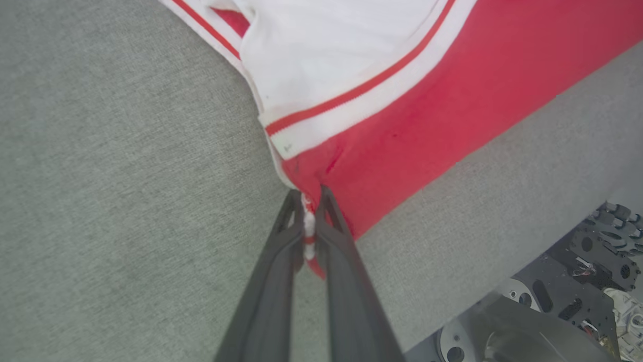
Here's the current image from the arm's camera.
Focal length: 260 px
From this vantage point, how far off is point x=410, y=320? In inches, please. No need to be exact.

7 inches

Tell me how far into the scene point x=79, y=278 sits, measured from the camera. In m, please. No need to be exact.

0.13 metres

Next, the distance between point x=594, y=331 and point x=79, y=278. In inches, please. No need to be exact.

30 inches

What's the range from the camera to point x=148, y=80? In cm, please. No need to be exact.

14 centimetres

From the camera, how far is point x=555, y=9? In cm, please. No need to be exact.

17 centimetres

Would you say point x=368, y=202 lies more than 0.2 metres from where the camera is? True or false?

false

